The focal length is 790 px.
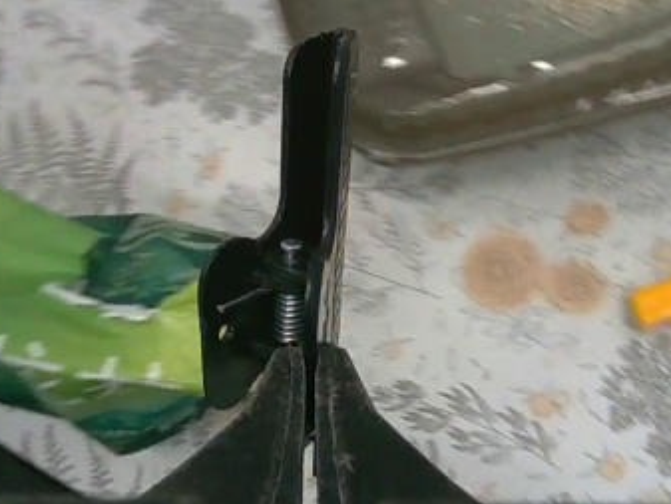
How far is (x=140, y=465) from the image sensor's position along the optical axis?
0.49m

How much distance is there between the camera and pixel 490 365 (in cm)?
44.2

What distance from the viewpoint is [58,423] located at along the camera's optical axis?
51.4cm

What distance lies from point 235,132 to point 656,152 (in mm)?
255

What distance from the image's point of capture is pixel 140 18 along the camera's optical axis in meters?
0.54

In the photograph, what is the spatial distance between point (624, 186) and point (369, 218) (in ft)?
0.48

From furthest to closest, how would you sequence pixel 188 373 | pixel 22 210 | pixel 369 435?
pixel 22 210, pixel 188 373, pixel 369 435

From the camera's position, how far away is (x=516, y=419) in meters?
0.43

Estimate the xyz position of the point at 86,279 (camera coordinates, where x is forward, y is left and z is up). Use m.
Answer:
(0.366, 0.117, -0.013)

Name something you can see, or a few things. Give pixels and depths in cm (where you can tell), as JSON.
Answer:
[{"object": "black spring clip", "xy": [317, 174], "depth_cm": 14.8}, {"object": "box", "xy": [450, 54]}]

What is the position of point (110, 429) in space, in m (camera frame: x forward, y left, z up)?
(0.366, 0.106, -0.084)

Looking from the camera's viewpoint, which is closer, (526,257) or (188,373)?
(188,373)

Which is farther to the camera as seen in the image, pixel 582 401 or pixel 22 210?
pixel 582 401

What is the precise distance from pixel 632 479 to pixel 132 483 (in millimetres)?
298

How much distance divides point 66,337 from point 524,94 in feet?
0.77

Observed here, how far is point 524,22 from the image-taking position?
0.46 metres

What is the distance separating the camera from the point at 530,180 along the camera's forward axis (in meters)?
0.45

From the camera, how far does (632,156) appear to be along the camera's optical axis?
43.9 cm
